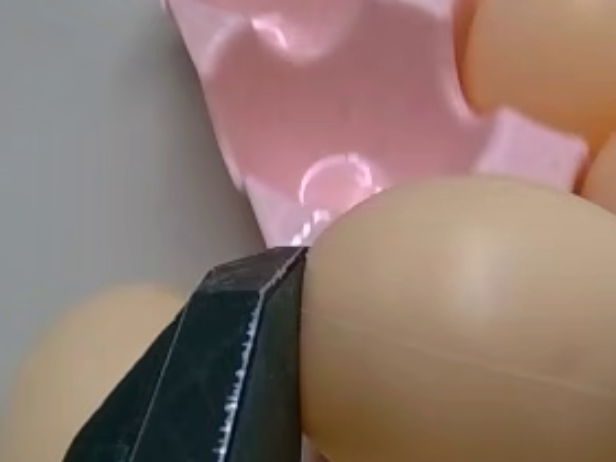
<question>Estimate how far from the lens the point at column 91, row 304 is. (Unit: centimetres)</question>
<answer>Approximately 11.7 cm.</answer>
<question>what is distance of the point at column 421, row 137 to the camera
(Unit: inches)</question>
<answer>Its depth is about 6.2 in.</answer>
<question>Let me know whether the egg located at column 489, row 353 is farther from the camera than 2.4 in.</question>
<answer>yes</answer>
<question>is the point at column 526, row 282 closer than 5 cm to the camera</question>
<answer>no</answer>
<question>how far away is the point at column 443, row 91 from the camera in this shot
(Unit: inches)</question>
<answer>Depth: 6.2 in.</answer>
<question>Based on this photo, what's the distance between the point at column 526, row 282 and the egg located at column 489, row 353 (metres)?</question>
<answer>Roughly 0.008 m.</answer>
